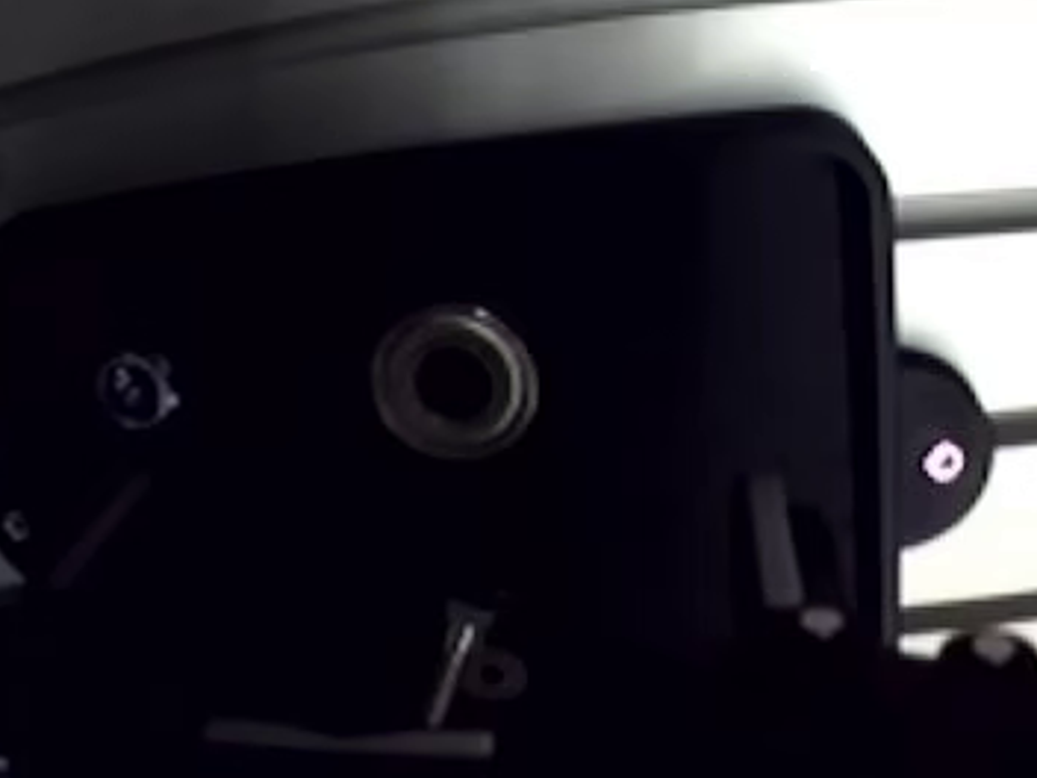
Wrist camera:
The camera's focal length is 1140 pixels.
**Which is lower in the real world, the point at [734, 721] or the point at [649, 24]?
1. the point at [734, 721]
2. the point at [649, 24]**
2

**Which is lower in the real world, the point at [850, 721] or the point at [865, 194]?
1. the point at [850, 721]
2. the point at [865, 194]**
2

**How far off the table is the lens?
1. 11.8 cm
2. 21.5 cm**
2

